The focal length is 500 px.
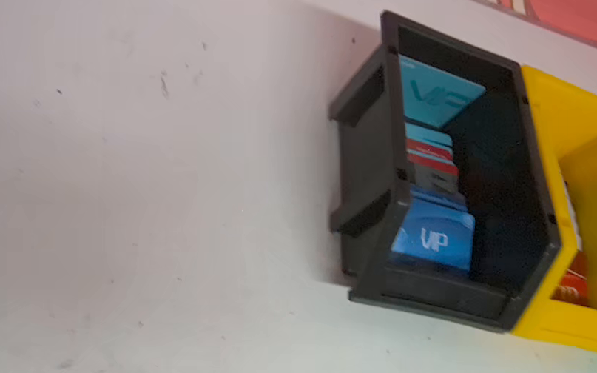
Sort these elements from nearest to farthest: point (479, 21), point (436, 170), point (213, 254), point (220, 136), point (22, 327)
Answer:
point (22, 327)
point (213, 254)
point (220, 136)
point (436, 170)
point (479, 21)

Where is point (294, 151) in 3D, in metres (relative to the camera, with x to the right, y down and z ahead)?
(-0.006, -0.024, 0.371)

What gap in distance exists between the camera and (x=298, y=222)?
347 millimetres

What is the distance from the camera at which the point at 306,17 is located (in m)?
0.440

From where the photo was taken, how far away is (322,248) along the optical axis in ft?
1.139

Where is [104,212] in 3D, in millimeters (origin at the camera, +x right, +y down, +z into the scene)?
(-118, 15, 286)

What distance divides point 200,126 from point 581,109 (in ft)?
0.996

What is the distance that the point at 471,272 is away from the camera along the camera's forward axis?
0.385 metres

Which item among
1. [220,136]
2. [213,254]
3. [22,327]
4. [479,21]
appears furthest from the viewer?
[479,21]

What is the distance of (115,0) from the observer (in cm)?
35.5

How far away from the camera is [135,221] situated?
0.292 meters

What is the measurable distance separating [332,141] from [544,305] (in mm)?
174

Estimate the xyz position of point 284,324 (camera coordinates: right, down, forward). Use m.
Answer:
(-0.011, 0.081, 0.311)

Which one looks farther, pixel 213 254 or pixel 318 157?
pixel 318 157

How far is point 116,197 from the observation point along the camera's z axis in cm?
29.3

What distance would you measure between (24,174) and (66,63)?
0.083 meters

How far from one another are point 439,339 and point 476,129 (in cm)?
15.3

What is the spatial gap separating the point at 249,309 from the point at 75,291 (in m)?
0.104

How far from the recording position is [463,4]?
1.847 ft

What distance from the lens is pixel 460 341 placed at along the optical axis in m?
0.368

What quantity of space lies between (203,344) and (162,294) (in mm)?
36

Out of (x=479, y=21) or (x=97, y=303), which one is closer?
(x=97, y=303)
